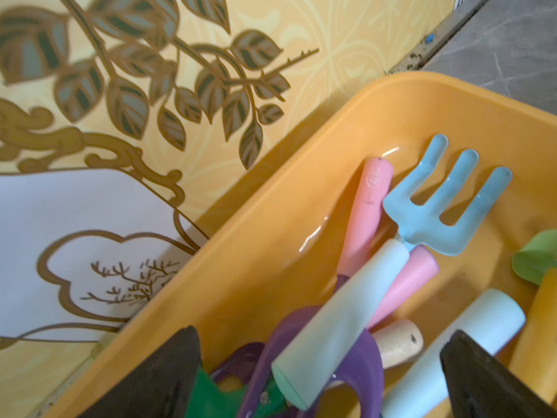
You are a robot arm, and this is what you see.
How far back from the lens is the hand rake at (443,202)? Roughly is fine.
188mm

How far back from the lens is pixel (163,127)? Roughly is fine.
179mm

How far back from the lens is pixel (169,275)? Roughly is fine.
261mm

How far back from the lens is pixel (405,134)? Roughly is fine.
207mm

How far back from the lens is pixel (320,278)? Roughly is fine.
206mm

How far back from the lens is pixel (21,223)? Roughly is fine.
165mm

